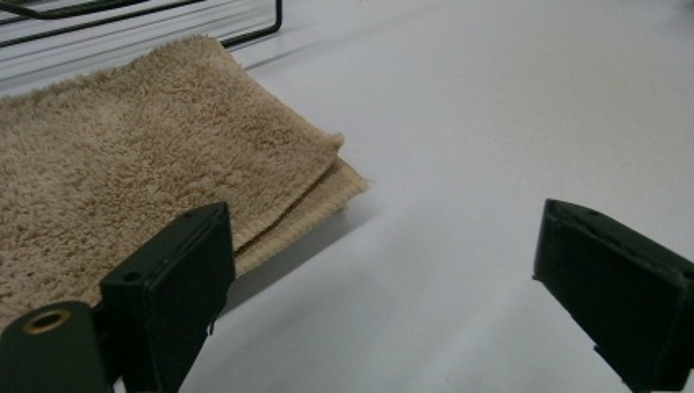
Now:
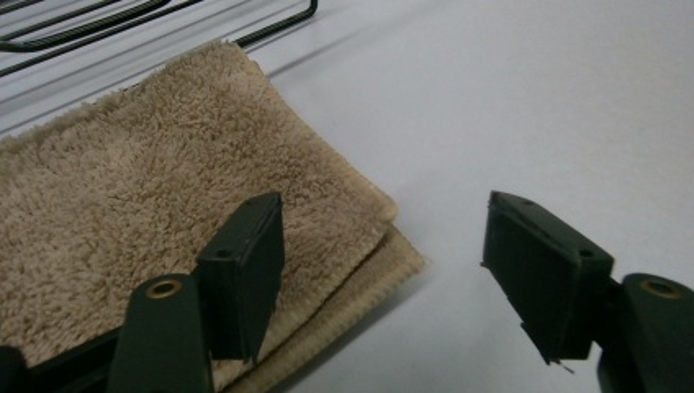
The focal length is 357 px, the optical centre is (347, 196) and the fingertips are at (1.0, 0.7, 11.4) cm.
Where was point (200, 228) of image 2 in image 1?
[180, 164]
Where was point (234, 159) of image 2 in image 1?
[211, 115]
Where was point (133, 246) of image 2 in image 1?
[120, 175]
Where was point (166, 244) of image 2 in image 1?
[150, 175]
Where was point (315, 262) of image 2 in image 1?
[278, 186]
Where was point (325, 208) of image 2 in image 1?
[287, 151]
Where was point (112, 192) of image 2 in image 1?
[101, 138]
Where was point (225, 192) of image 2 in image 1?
[202, 138]
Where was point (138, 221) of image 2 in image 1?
[125, 159]
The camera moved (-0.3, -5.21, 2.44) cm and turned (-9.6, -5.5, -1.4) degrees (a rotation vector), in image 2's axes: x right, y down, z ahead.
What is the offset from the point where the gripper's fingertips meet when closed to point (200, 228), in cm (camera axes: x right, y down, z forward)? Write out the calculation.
Same point in image 1: (180, 164)
Lens distortion: small
With the camera's turn undone = (180, 164) rotated by (9.6, 5.5, 1.4) degrees = (217, 101)
Parallax in y = 101 − 228 = -127 px
Pixels from centre = 101 − 196 = -95 px
Depth = (focal length × move down − pixels from centre × move ahead) / parallax = (357 × (-5.21) − (-95) × 2.44) / (-127) = (-1859.97 − (-231.8)) / (-127) = -1628.17 / (-127) = 12.8 cm
Right of the camera = (x − centre x) × depth / focal length = (200 − 347) × 12.8 / 357 = -5.3 cm
Down from the camera = (y − centre y) × depth / focal length = (228 − 196) × 12.8 / 357 = 1.1 cm
Offset = (right, down, depth) − fingertips = (-5.3, 1.1, 12.8) − (1.0, 0.7, 11.4) = (-6.3, 0.4, 1.4) cm
Between the fingers? no
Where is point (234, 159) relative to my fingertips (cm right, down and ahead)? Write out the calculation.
Same point in image 1: (211, 115)
Lens distortion: small
With the camera's turn undone = (211, 115) rotated by (9.6, 5.5, 1.4) degrees = (246, 50)
Parallax in y = 50 − 159 = -109 px
Pixels from centre = 50 − 196 = -146 px
Depth = (focal length × move down − pixels from centre × move ahead) / parallax = (357 × (-5.21) − (-146) × 2.44) / (-109) = (-1859.97 − (-356.24)) / (-109) = -1503.73 / (-109) = 13.8 cm
Right of the camera = (x − centre x) × depth / focal length = (234 − 347) × 13.8 / 357 = -4.4 cm
Down from the camera = (y − centre y) × depth / focal length = (159 − 196) × 13.8 / 357 = -1.4 cm
Offset = (right, down, depth) − fingertips = (-4.4, -1.4, 13.8) − (1.0, 0.7, 11.4) = (-5.4, -2.1, 2.4) cm
Between the fingers? no
